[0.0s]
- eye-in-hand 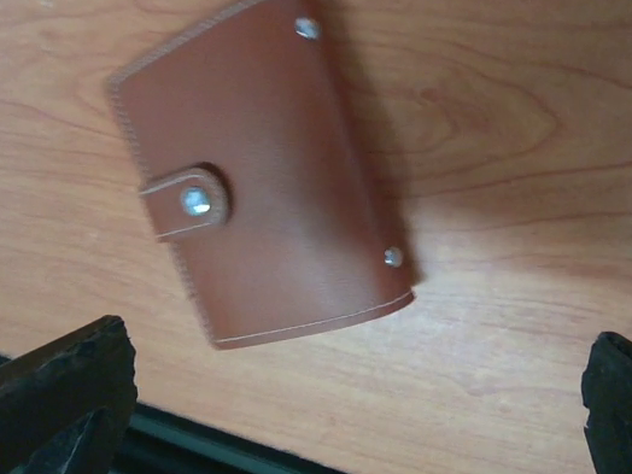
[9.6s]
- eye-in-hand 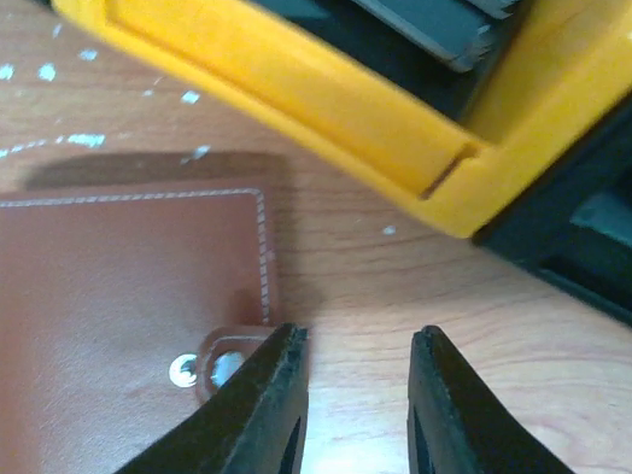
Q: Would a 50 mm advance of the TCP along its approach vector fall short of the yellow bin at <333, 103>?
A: no
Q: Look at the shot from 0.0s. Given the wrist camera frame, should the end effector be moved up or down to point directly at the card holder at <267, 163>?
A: up
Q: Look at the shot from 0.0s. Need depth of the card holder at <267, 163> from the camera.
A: 142 mm
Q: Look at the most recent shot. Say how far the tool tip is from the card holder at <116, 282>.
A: 82 mm
